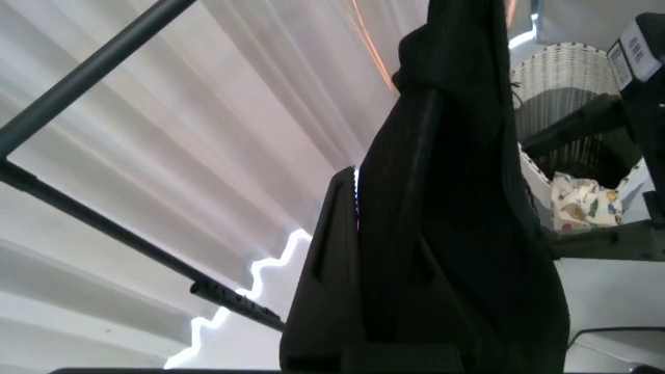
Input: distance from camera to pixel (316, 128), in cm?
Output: 139.5cm
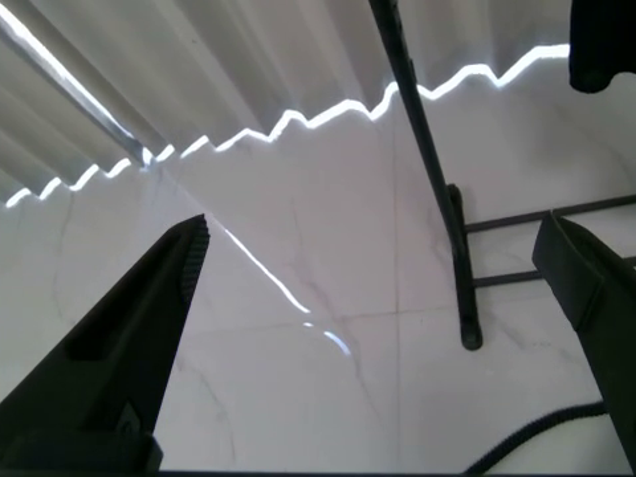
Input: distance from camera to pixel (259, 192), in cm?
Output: 126.0cm
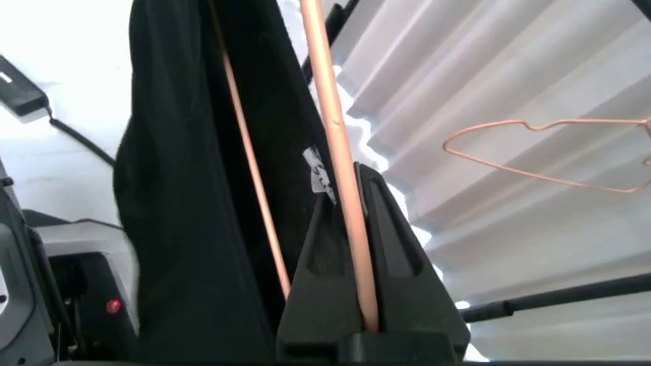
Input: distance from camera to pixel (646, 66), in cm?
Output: 79.0cm
